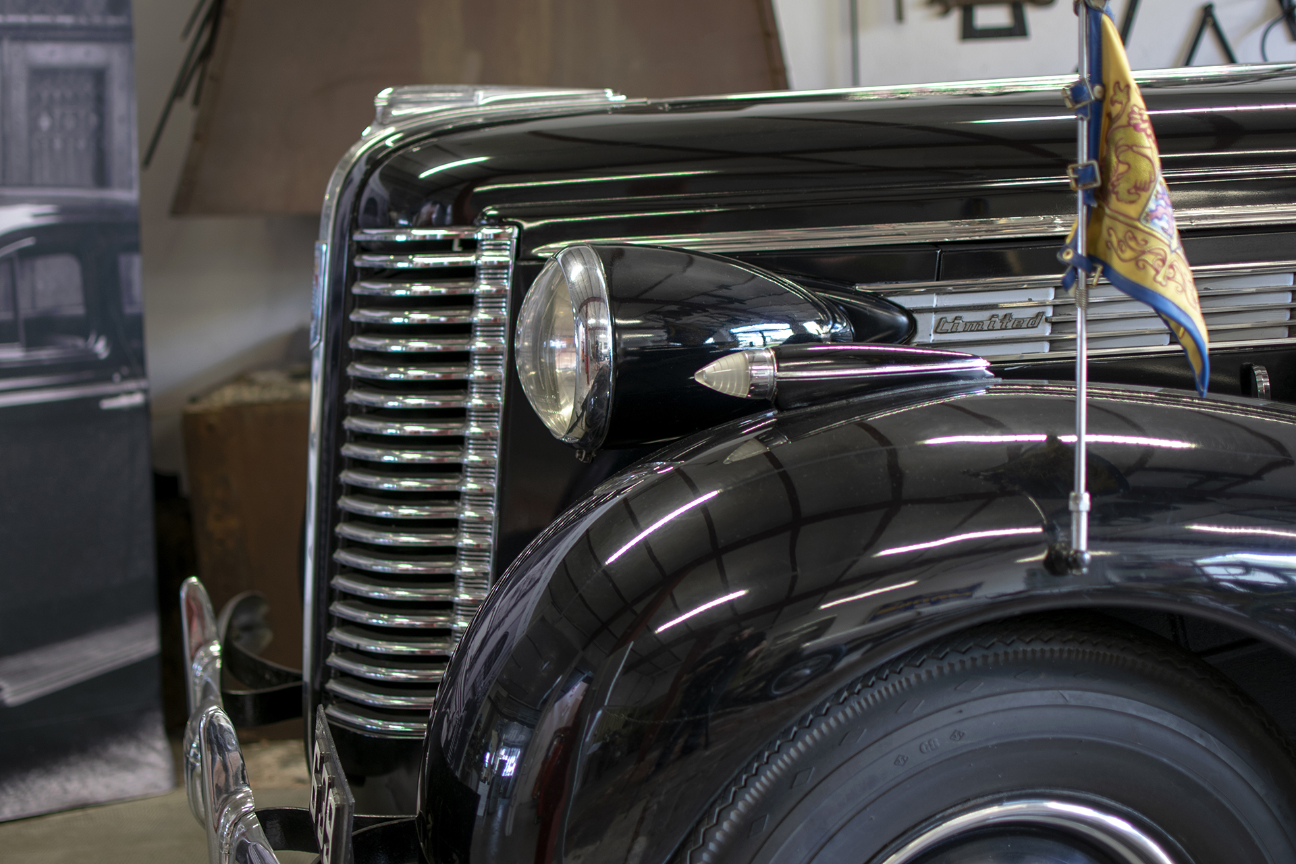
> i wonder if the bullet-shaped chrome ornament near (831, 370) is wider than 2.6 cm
yep
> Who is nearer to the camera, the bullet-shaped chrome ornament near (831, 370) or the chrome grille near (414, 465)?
Should be the bullet-shaped chrome ornament.
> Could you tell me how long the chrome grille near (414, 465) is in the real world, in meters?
My estimate is 0.61 m.
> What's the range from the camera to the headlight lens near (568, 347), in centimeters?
About 145 cm.
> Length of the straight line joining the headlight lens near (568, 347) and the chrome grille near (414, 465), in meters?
0.36 m
